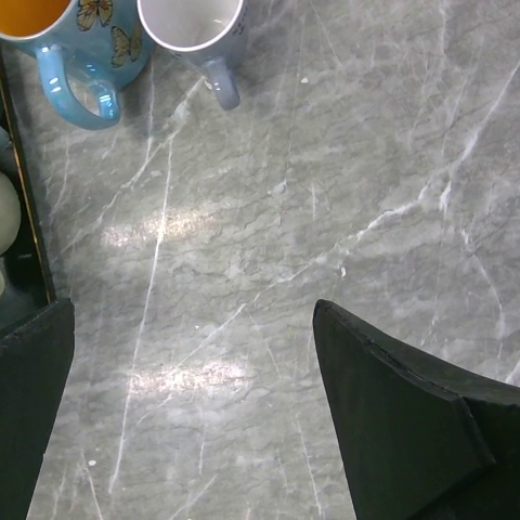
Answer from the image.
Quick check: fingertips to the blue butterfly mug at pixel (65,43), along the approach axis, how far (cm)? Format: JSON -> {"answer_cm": 19.4}
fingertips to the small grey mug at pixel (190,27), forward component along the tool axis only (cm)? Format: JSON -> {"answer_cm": 26.5}
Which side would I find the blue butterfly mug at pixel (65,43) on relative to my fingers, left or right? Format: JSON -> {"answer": "left"}
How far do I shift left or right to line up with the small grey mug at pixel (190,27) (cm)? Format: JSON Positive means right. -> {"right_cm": -1.1}
